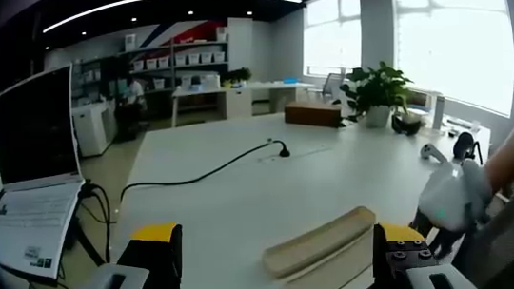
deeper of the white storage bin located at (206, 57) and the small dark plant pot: the white storage bin
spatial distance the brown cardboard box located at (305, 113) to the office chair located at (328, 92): 240 centimetres
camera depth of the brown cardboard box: 106 centimetres
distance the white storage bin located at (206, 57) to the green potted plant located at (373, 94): 507 centimetres
